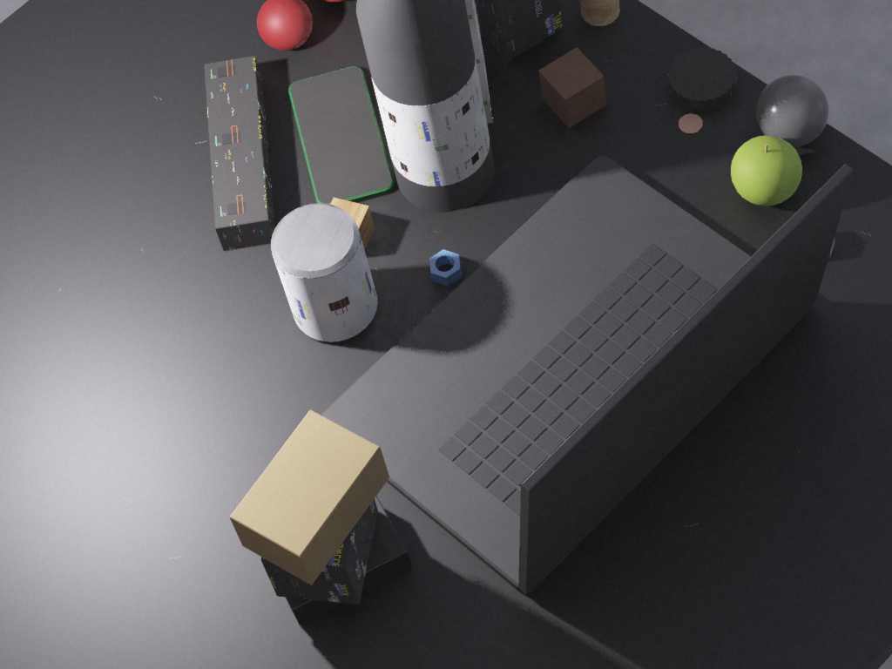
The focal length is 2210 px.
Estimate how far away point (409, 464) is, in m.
1.808
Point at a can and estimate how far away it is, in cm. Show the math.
Pixel: (324, 272)
Edge pixels: (283, 286), (366, 259)
Span in pixels = √((366 − 283)² + (286 − 259)²) = 87 px
Actual span ≈ 7.3 cm
Depth = focal length × actual span ÷ span in pixels = 2210 × 7.3 ÷ 87 = 185.4 cm
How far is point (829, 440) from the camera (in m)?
1.786
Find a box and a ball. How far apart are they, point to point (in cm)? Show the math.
Box: pixel (239, 153), depth ≈ 196.4 cm
Ball: pixel (793, 110), depth ≈ 189.0 cm
Gap across the image ≈ 48.2 cm
Depth gap = 196.4 − 189.0 = 7.4 cm
Distance = √(gap across the image² + depth gap²) = √(48.2² + 7.4²) = 48.8 cm
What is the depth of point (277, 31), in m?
2.029
